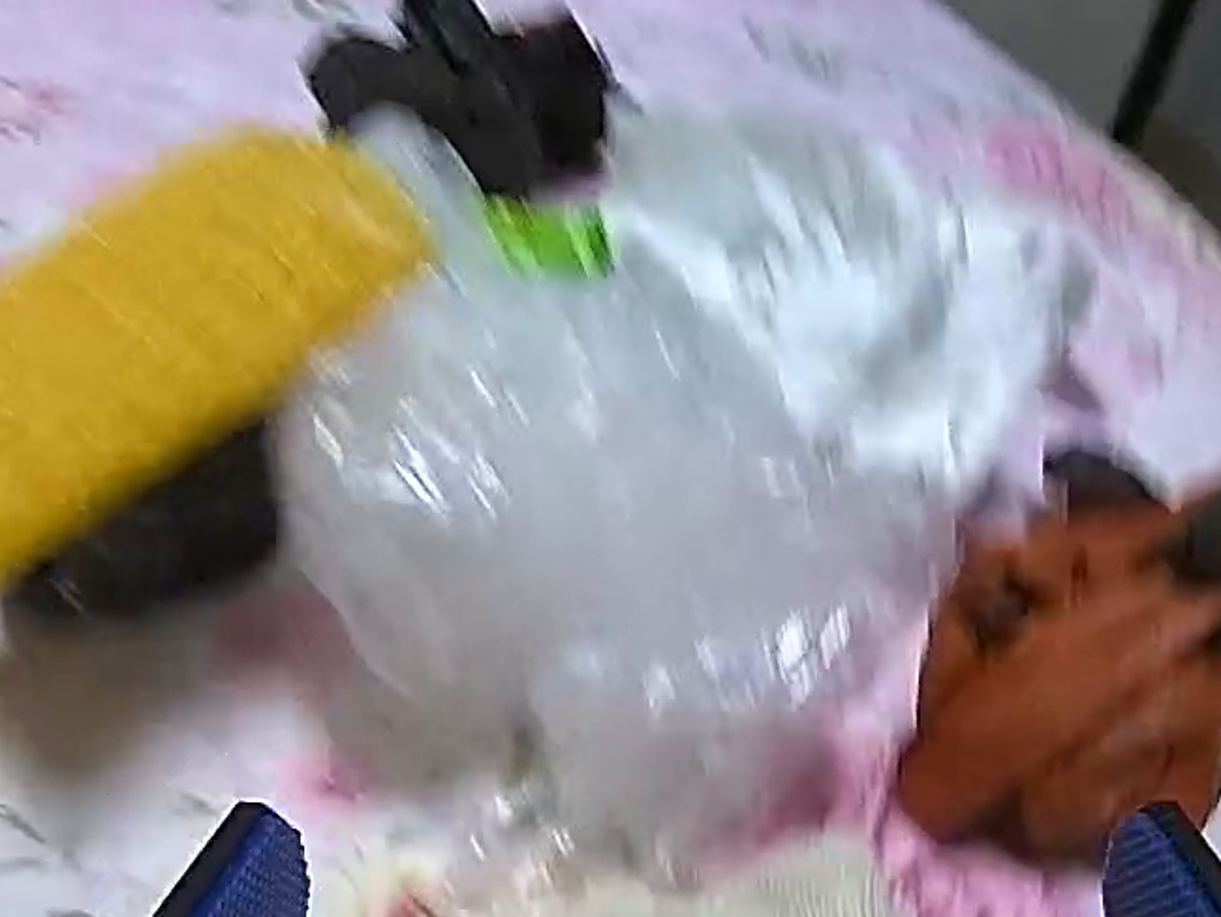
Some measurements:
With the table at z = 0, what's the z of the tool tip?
3.7 centimetres

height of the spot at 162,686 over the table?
0.0 centimetres

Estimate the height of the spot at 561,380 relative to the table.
5.5 centimetres

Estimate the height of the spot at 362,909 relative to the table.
0.0 centimetres

